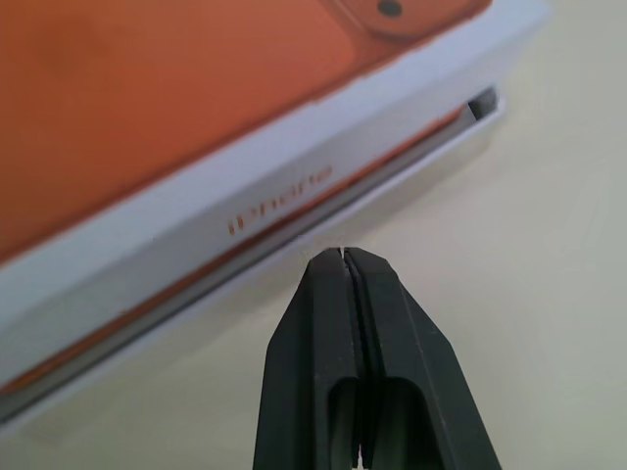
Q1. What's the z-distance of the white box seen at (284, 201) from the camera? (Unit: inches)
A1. 4.0 in

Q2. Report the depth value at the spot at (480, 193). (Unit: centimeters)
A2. 14.5 cm

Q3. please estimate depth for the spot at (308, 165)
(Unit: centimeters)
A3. 9.2 cm

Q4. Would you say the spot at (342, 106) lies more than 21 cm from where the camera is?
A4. No

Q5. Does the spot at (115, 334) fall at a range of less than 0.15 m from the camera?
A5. Yes

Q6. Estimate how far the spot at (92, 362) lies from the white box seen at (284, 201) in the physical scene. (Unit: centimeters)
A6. 6.1 cm

